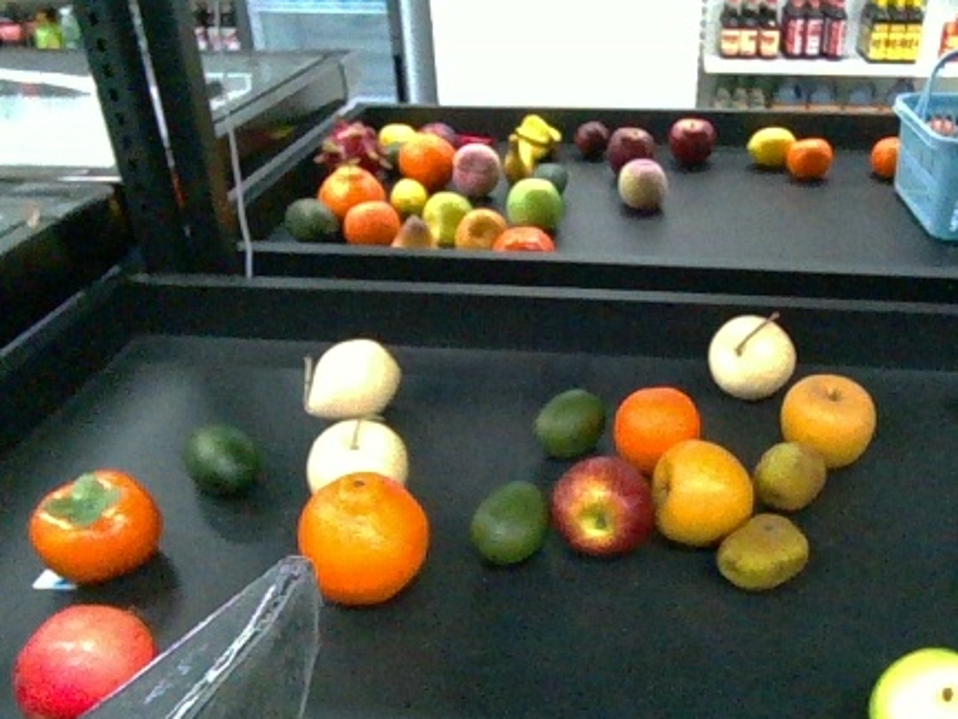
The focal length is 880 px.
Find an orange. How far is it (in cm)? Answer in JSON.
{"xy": [700, 484], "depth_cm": 70.9}
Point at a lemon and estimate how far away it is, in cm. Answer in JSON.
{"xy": [769, 146], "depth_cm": 167.0}
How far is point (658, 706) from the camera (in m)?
0.597
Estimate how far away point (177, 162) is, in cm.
105.8
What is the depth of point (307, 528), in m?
0.657
